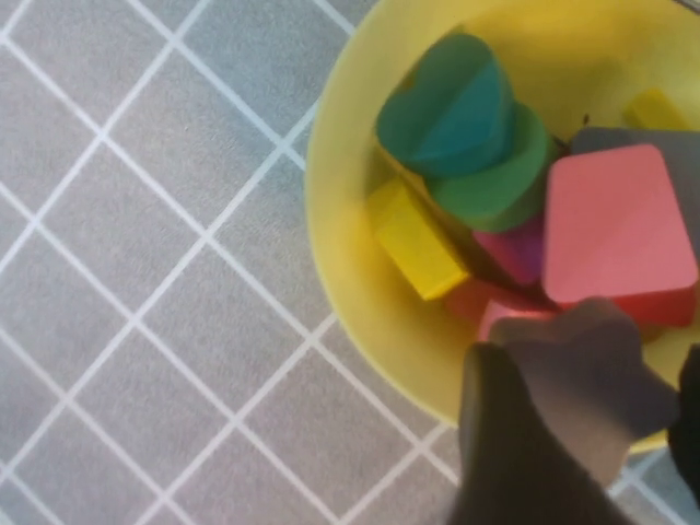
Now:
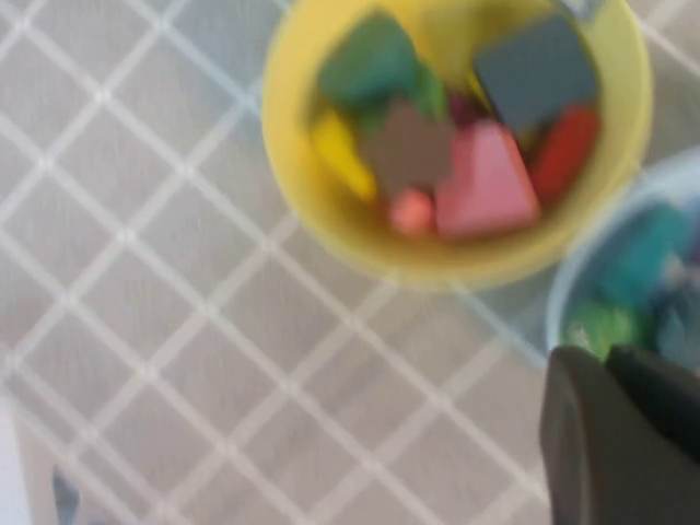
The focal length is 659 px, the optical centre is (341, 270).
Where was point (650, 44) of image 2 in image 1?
out of view
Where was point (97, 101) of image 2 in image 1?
[95, 143]
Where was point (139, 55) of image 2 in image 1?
[146, 83]
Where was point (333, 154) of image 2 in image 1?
[403, 249]
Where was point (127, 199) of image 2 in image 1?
[133, 271]
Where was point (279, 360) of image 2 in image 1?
[326, 493]
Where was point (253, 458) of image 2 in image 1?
out of view
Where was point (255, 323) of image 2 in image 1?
[295, 441]
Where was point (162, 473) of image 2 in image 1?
out of view
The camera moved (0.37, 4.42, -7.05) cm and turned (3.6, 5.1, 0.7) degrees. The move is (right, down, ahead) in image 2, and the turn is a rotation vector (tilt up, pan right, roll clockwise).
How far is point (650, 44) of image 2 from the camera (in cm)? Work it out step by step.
Match in image 1: out of view, so can't triangulate
Depth by eye ≈ 23.7 cm
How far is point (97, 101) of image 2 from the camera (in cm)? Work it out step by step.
Match in image 1: (95, 143)
Lens distortion: small
With the camera's turn undone = (95, 143) rotated by (-3.6, -5.1, -0.7) degrees = (27, 185)
Disparity in y = 185 − 101 = 84 px
Pixels from centre = 185 − 270 = -85 px
Depth = (focal length × move down − pixels from centre × move ahead) ÷ disparity = (659 × 4.42 − (-85) × (-7.05)) ÷ 84 = (2912.78 − 599.25) ÷ 84 = 2313.53 ÷ 84 = 27.5 cm
